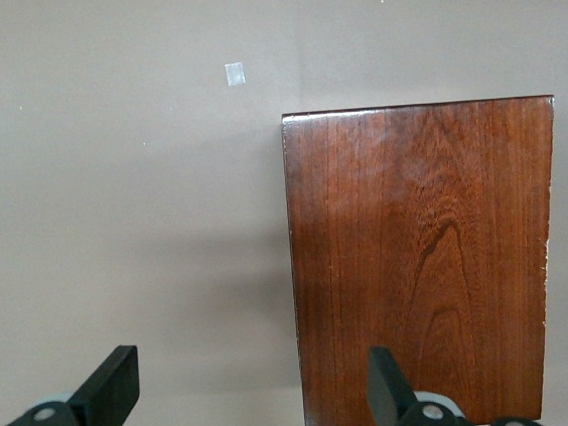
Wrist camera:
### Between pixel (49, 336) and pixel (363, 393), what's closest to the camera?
Pixel (363, 393).

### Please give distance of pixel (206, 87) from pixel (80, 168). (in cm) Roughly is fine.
Around 22 centimetres.

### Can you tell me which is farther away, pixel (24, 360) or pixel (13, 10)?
Pixel (24, 360).

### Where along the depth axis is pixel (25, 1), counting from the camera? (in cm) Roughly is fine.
Around 53 centimetres.

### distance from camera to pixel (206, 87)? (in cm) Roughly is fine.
Around 56 centimetres.

